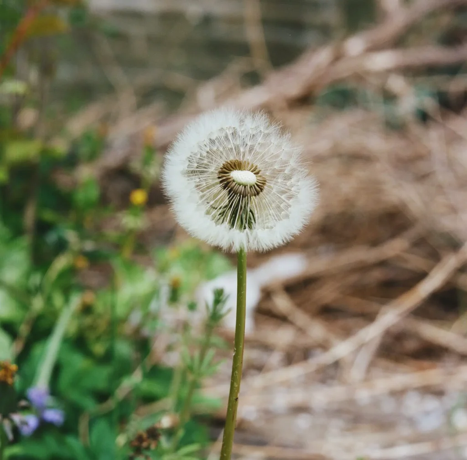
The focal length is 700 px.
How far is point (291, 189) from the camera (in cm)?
19.7
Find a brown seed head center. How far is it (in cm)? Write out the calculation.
Position in the image: (237, 172)
Edge pixels: (219, 170), (265, 186)
Size in the image = √((265 - 219)² + (186 - 170)²) = 49 px
Actual size ≈ 1.3 cm
Depth = focal length · actual size / size in the image = 700 · 1.3 / 49 = 18.6 cm
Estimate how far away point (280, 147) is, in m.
0.200
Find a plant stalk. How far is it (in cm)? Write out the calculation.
Position in the image: (55, 344)
Edge pixels: (38, 386), (76, 295)
Size in the image = √((76 - 38)² + (386 - 295)²) = 99 px
Actual size ≈ 4.3 cm
Depth = focal length · actual size / size in the image = 700 · 4.3 / 99 = 30.4 cm
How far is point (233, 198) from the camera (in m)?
0.188
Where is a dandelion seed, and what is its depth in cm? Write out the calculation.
Position in the image: (238, 181)
Edge pixels: (175, 142), (307, 222)
Size in the image = √((307 - 175)² + (222 - 142)²) = 154 px
Actual size ≈ 4.3 cm
Depth = focal length · actual size / size in the image = 700 · 4.3 / 154 = 19.5 cm
